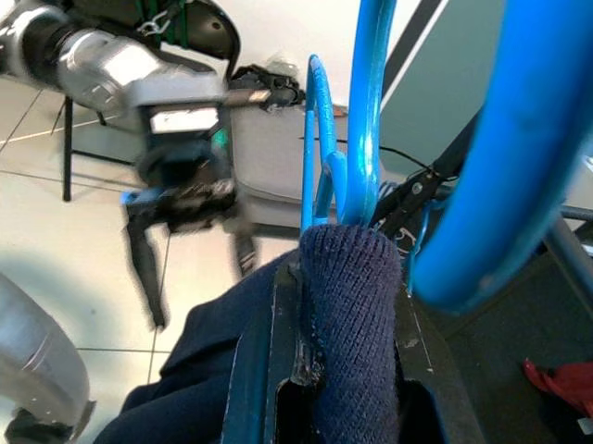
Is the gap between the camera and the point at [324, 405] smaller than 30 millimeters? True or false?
false
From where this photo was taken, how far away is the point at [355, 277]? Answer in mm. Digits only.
67
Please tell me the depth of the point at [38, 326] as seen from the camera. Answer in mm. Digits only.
429
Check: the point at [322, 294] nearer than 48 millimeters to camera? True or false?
false
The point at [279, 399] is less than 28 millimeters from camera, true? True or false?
false
